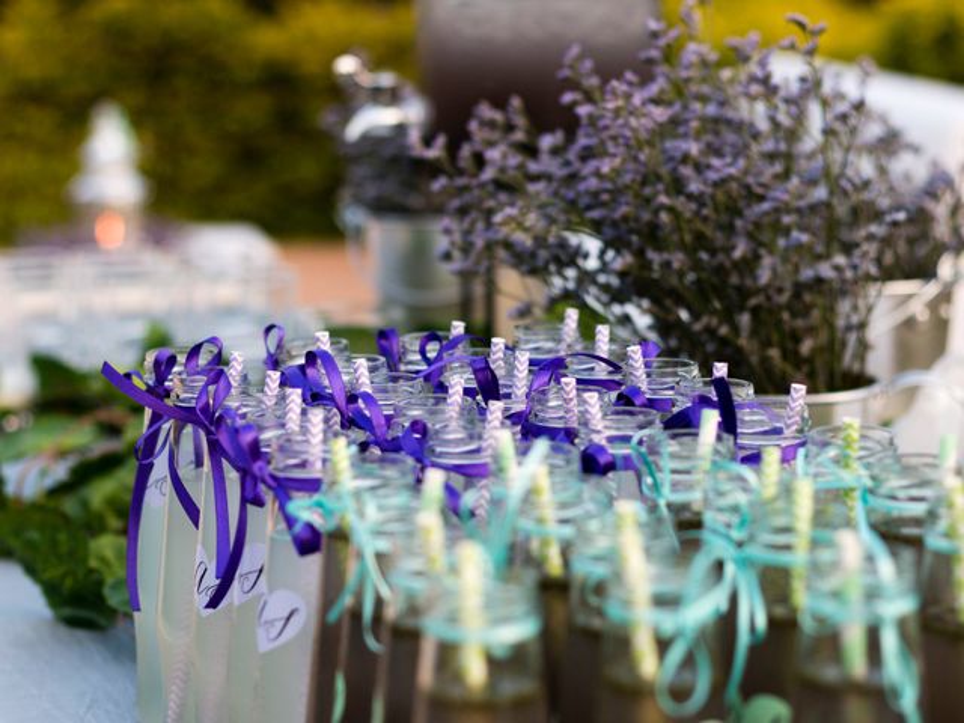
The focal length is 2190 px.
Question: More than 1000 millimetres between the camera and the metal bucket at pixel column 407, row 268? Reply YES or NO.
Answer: YES

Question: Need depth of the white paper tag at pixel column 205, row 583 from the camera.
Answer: about 1123 millimetres

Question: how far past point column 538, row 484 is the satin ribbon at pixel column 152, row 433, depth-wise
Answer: about 231 millimetres

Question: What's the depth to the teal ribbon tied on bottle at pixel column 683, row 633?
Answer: about 909 millimetres

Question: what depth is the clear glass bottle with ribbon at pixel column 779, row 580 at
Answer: about 966 millimetres

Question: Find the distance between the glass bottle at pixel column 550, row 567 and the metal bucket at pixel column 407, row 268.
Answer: about 1289 millimetres

